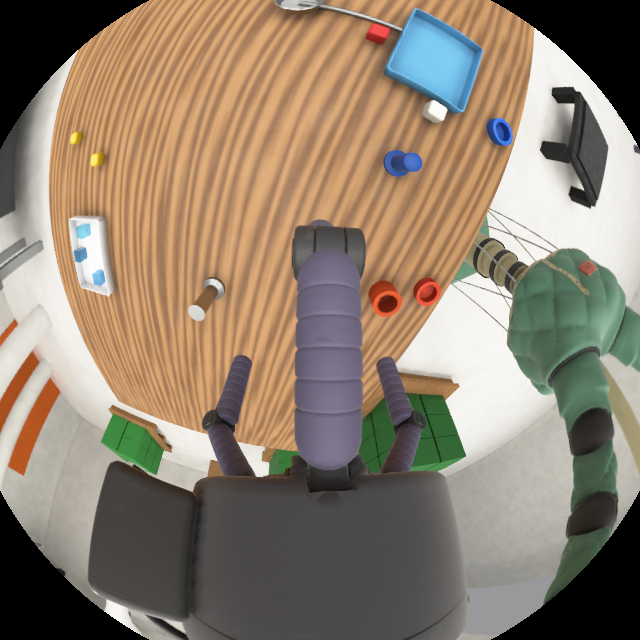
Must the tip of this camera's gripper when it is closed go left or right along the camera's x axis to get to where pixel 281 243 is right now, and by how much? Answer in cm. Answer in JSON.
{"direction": "left", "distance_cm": 5.8}

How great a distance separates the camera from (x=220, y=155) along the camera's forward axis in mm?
233

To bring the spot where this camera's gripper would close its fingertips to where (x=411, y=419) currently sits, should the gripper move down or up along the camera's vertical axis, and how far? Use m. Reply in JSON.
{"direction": "down", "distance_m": 0.050}

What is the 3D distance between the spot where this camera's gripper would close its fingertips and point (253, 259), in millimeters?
258

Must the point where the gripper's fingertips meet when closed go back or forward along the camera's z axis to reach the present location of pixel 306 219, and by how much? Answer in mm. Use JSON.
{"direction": "forward", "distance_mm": 174}

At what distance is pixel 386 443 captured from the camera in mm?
1488

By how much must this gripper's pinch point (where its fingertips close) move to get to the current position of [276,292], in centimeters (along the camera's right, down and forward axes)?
(-7.5, -5.4, 25.0)

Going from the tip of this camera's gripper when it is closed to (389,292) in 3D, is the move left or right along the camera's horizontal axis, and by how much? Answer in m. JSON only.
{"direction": "right", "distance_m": 0.115}

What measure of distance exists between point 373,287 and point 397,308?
5.5 centimetres

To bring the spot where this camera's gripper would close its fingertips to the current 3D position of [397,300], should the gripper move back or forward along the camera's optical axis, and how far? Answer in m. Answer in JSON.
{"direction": "forward", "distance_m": 0.221}

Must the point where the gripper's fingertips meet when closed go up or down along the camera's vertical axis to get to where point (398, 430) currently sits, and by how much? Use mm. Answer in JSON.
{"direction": "down", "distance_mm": 57}

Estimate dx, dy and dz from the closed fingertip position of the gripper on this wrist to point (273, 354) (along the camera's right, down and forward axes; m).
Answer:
(-0.101, 0.071, 0.343)

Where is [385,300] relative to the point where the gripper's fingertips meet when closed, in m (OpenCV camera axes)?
(0.125, -0.042, 0.264)

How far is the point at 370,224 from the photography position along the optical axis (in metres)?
0.311

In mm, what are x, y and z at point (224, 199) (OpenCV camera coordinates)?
(-146, -184, 276)

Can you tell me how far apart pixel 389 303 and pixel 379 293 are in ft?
0.158

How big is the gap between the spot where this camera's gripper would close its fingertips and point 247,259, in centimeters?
26.2

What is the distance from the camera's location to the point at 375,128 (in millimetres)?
218

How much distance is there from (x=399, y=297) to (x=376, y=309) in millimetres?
44

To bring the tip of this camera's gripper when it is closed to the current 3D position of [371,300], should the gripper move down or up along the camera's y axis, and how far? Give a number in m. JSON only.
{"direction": "up", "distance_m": 0.039}
